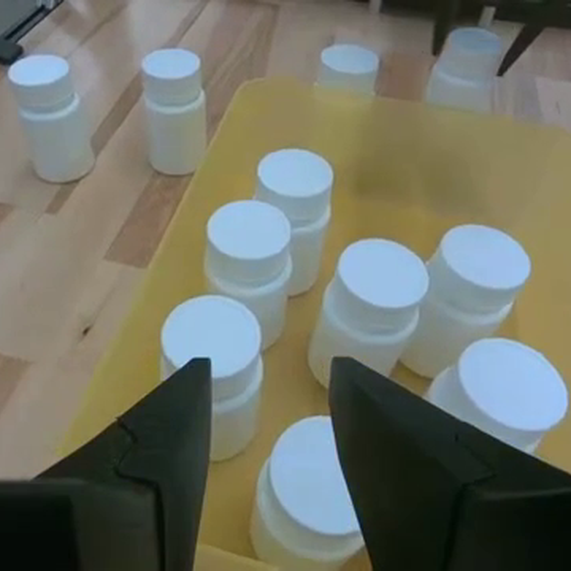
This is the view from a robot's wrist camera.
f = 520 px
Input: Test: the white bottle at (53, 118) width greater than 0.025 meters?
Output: Yep.
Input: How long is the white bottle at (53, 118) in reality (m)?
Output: The estimated length of the white bottle at (53, 118) is 0.075 meters.
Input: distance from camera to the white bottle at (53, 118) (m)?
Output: From the lens, the white bottle at (53, 118) is about 0.306 meters away.
